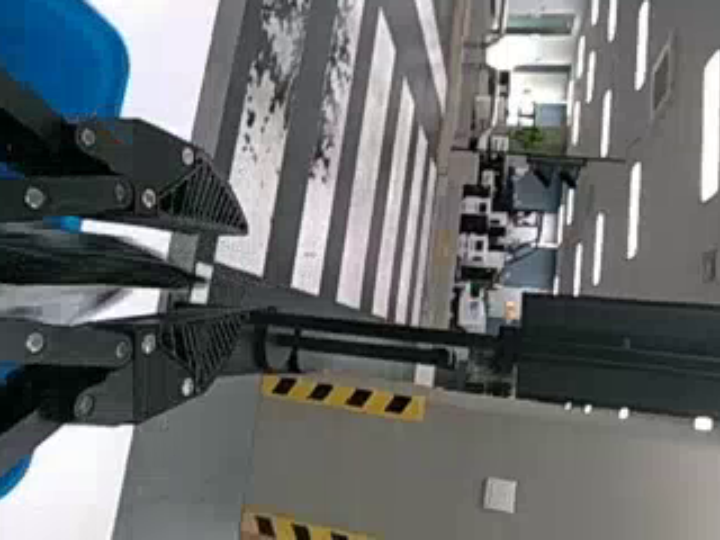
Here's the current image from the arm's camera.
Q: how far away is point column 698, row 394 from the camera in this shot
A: Approx. 134.4 cm
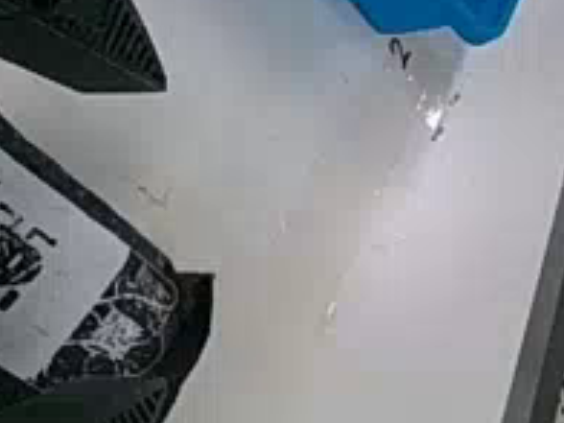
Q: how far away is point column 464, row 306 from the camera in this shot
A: Approx. 38.8 cm
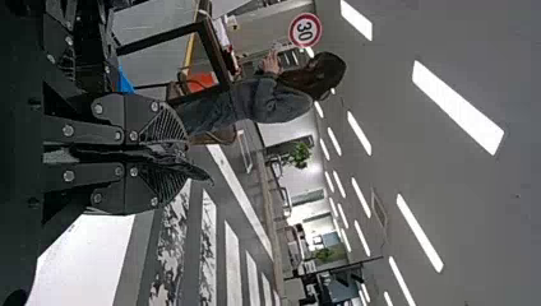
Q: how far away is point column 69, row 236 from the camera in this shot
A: Approx. 44.6 cm
